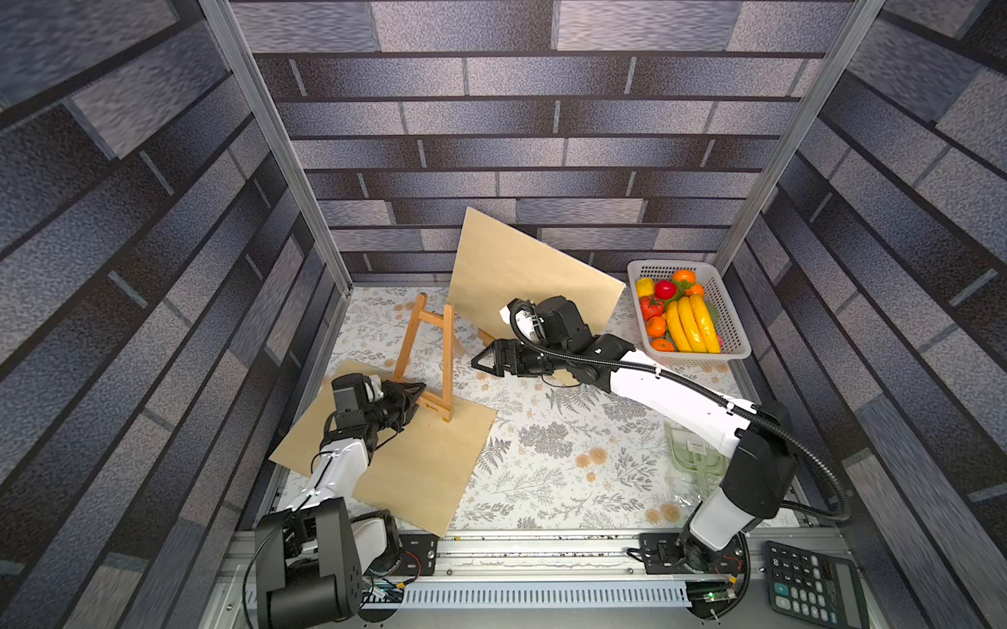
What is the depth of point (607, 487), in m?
0.84
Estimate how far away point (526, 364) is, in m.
0.68
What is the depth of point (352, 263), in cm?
121.5
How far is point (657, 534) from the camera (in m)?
0.78
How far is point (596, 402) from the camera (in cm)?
97.3
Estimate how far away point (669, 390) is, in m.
0.51
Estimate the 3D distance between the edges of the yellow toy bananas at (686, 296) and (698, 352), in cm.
15.5
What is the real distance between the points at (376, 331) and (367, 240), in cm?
27.6
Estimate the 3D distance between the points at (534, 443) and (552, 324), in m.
0.41
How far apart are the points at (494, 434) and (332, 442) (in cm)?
40.2
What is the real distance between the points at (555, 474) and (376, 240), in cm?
82.5
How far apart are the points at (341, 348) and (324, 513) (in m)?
0.71
